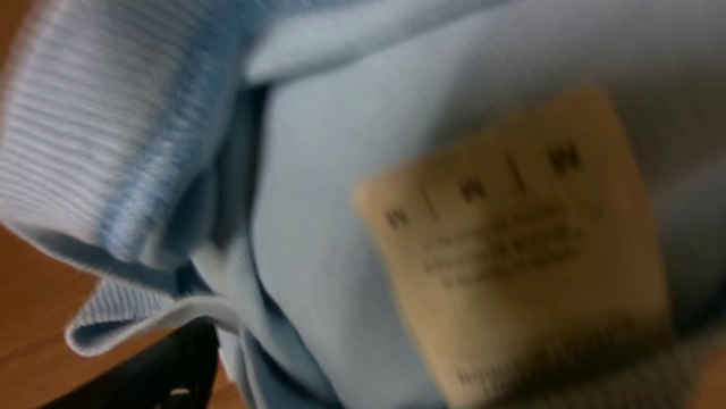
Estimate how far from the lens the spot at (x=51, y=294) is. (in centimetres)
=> 39.0
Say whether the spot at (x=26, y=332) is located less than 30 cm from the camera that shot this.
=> no
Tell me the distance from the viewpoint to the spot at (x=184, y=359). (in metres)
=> 0.077
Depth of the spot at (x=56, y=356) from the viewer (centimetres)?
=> 37.4
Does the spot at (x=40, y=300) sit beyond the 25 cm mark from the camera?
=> yes
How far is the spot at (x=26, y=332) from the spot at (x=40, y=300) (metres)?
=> 0.037
